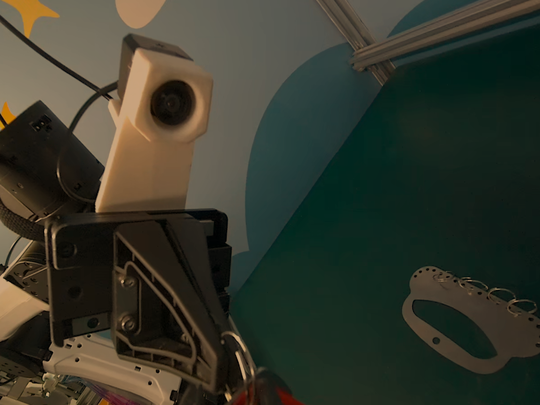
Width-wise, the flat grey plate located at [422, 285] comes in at 0.08 metres.
